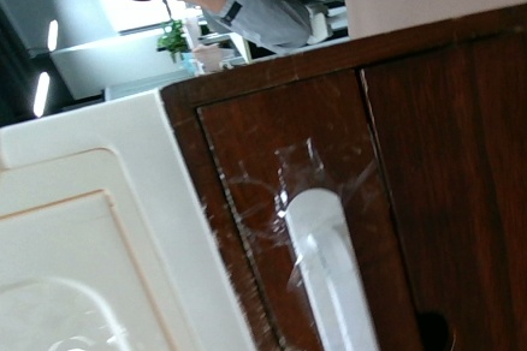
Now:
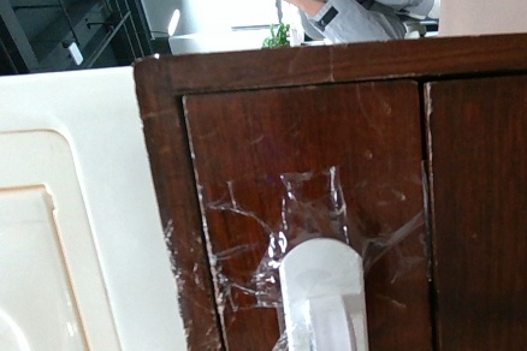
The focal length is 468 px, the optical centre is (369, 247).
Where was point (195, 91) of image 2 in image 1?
[205, 102]
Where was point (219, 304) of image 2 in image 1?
[247, 250]
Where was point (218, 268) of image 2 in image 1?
[242, 224]
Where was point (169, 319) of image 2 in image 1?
[209, 271]
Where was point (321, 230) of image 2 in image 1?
[309, 183]
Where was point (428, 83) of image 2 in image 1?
[362, 70]
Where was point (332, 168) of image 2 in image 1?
[308, 140]
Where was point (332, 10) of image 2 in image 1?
[236, 4]
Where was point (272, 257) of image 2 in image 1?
[279, 209]
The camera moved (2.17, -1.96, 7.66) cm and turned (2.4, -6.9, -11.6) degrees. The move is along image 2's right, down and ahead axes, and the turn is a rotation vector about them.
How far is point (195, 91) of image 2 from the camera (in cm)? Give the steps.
Same point in image 1: (205, 102)
Lens distortion: small
With the camera's turn undone = (205, 102) rotated by (-2.4, 6.9, 11.6) degrees = (296, 104)
Shift in x = 296 - 195 = 101 px
Pixels from centre = 296 - 369 = -73 px
Depth = (focal length * move right - pixels from centre * move ahead) / shift = (468 * 2.17 - (-73) * 7.66) / 101 = (1015.56 - (-559.18)) / 101 = 1574.74 / 101 = 15.6 cm
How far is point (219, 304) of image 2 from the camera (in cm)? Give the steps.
Same point in image 1: (247, 250)
Lens distortion: small
With the camera's turn undone = (247, 250) rotated by (-2.4, 6.9, 11.6) degrees = (305, 251)
Shift in x = 305 - 219 = 86 px
Pixels from centre = 305 - 369 = -64 px
Depth = (focal length * move right - pixels from centre * move ahead) / shift = (468 * 2.17 - (-64) * 7.66) / 86 = (1015.56 - (-490.24)) / 86 = 1505.8 / 86 = 17.5 cm
